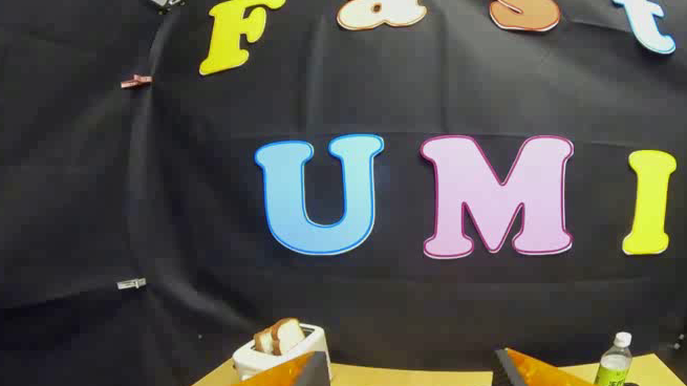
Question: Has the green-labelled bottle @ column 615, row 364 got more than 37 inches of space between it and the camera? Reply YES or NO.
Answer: NO

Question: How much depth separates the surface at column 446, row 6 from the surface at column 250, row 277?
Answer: Around 6.5 inches

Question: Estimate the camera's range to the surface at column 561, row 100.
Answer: Around 28.2 inches

